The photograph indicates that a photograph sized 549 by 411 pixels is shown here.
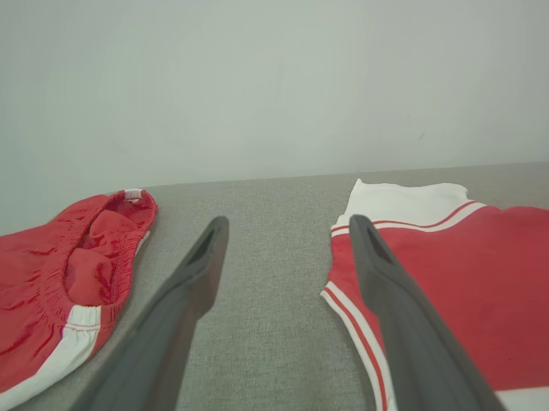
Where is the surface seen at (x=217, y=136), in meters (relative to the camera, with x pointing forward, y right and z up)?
(0.571, -0.106, 0.132)

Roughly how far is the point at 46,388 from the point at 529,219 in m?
0.406

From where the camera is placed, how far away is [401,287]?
0.073 m

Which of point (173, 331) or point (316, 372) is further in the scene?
point (316, 372)

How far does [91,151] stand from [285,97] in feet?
1.283

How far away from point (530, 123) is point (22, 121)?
98.4cm

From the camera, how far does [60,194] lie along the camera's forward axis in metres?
0.624

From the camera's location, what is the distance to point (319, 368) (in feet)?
0.582

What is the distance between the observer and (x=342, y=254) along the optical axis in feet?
0.819

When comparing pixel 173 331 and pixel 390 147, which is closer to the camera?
pixel 173 331

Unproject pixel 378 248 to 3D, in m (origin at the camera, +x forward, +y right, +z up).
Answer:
(0.089, 0.032, -0.013)

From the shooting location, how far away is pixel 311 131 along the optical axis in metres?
0.567

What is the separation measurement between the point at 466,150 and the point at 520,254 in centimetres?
42.6

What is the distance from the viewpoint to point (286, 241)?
28.5 cm

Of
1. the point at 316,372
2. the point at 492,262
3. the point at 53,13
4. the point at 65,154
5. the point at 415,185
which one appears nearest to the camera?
the point at 316,372

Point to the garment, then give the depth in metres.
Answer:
(503, 300), 0.198 metres

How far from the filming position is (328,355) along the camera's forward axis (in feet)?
0.602

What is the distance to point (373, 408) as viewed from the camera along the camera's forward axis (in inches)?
6.15
